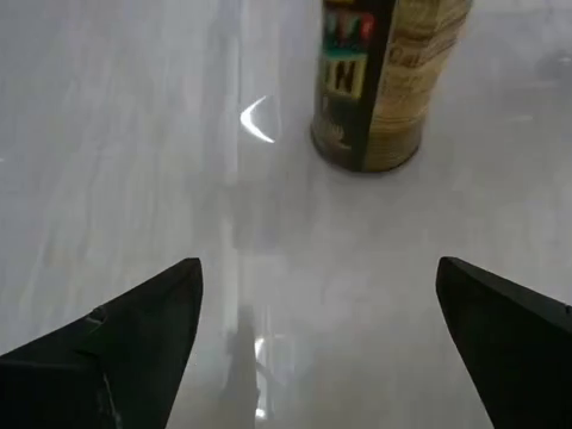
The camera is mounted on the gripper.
- Which of the point at x=275, y=379 and the point at x=429, y=145 is at the front, depth-wise? Return JSON.
- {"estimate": "point at x=275, y=379"}
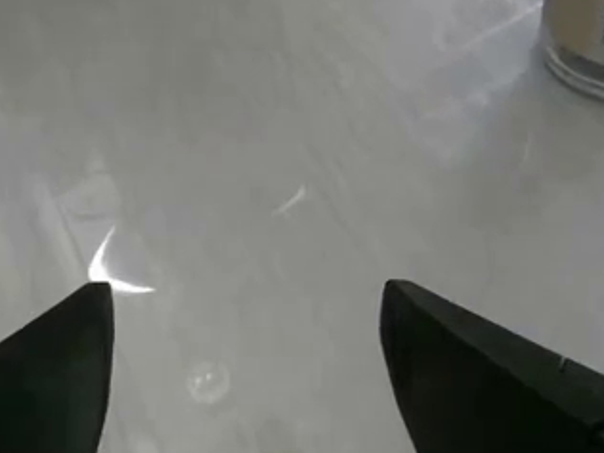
- Which of the point at x=553, y=153 and the point at x=482, y=6 is at the front, depth-wise? Return JSON.
- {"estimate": "point at x=553, y=153"}
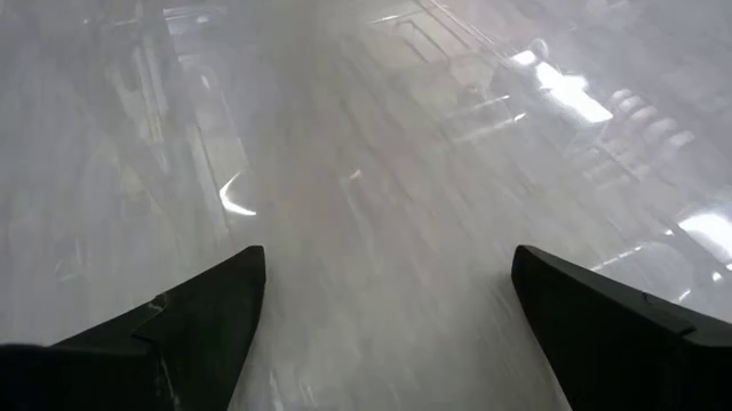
- Which of the point at x=178, y=43 and the point at x=265, y=248 is at the front, depth-wise? Return JSON.
- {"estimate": "point at x=265, y=248"}
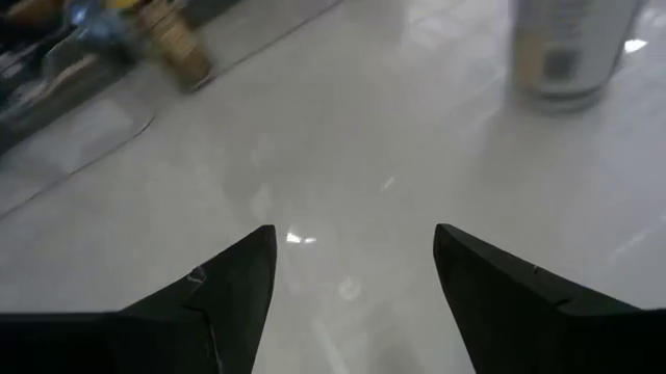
- Which of the point at x=220, y=314 and the point at x=117, y=113 is at the front, depth-wise? Return JSON.
- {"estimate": "point at x=220, y=314"}
